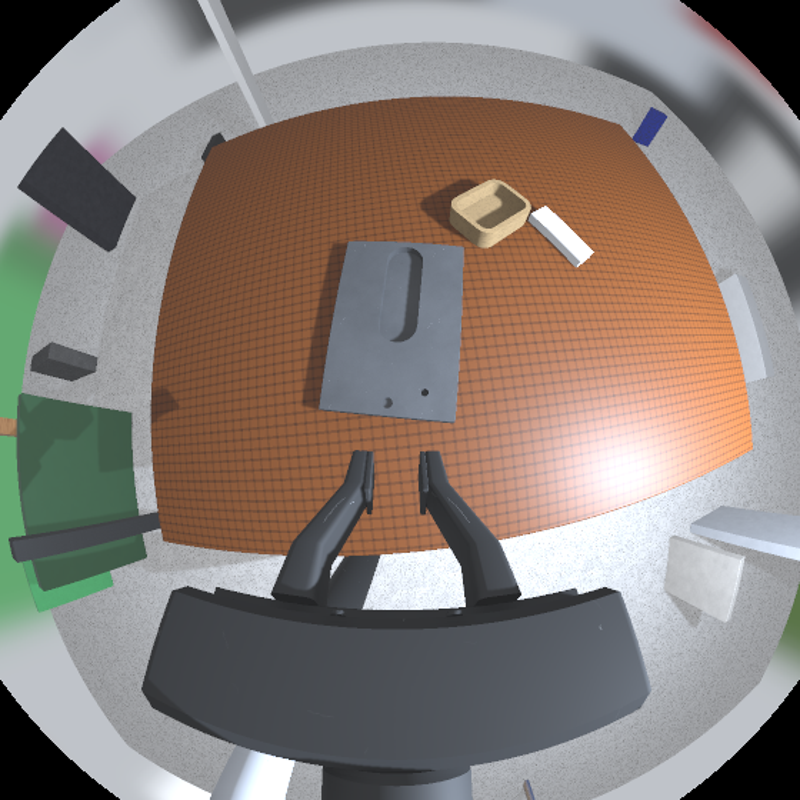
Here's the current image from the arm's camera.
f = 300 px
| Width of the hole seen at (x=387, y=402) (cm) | 1.1 |
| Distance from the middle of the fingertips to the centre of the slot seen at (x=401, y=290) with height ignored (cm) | 18.3 |
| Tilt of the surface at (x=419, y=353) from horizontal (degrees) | 0 |
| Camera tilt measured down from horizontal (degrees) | 81 |
